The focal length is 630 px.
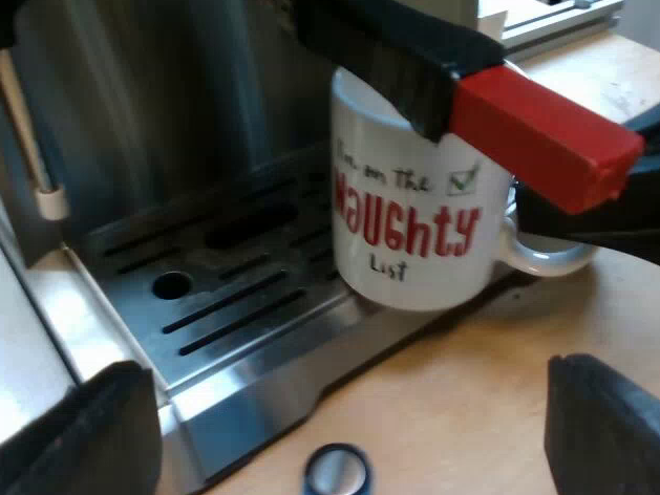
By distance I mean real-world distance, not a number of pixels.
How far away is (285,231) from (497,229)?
112mm

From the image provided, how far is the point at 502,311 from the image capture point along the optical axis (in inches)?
14.51

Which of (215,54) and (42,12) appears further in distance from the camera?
(215,54)

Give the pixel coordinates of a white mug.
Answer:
(416, 228)

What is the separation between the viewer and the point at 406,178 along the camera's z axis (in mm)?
240

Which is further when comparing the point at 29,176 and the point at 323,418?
the point at 323,418

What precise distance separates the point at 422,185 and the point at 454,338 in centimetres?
14.0

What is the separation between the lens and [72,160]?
298 mm

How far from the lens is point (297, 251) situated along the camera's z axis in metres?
0.322

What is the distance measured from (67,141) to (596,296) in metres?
0.301

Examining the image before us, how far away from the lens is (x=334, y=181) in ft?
0.915

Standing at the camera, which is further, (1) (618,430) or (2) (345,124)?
(2) (345,124)

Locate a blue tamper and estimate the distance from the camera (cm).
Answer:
(336,474), 21.6 cm

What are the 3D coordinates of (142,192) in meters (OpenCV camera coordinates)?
(-0.097, -0.028, 0.331)

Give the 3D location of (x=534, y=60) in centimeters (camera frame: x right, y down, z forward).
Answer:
(19.8, -18.1, 62.3)

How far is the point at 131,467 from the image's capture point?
0.107m

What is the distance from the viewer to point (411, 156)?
0.764 ft

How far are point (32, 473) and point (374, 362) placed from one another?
0.268 meters

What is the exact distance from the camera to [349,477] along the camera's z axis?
0.707ft
